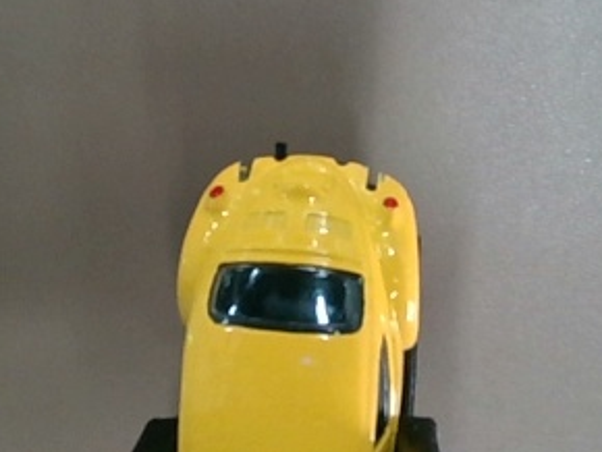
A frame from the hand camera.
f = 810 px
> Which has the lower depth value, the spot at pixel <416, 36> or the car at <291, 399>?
the car at <291, 399>
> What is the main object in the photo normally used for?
Playing with
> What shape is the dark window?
It is roughly a rectangle with rounded corners.
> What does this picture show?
A yellow toy car with a dark window sits on a plain grey surface, seen from above, with black gripper tips at the bottom edge.
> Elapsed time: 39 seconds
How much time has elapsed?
39 seconds have elapsed.
